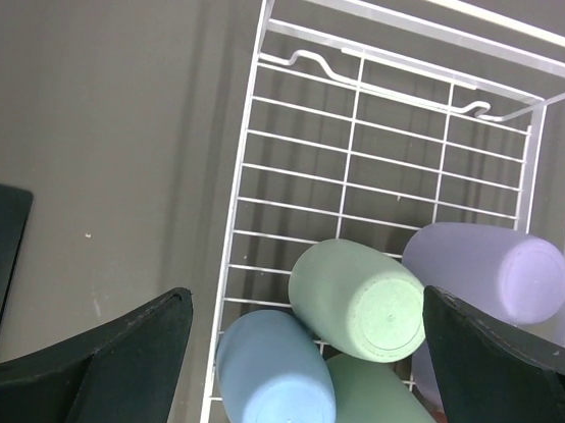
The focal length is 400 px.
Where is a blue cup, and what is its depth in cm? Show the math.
Position in the image: (275, 386)
Opposite edges: (227, 412), (324, 363)
Size in pixels = sqrt((324 - 227)**2 + (412 - 363)**2) = 109 px
Physical size ~ 6.2 cm
Depth = focal length * physical size / size in pixels = 400 * 6.2 / 109 = 22.8 cm
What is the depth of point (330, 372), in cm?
30.3
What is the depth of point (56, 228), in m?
0.321
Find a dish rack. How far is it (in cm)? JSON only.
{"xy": [394, 127], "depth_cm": 37.8}
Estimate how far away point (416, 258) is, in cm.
31.7
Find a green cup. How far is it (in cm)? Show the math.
Position in the image: (353, 295)
Opposite edges: (336, 347), (383, 253)
Size in pixels = sqrt((383 - 336)**2 + (347 - 253)**2) = 105 px
Physical size ~ 6.3 cm
Depth = focal length * physical size / size in pixels = 400 * 6.3 / 105 = 24.0 cm
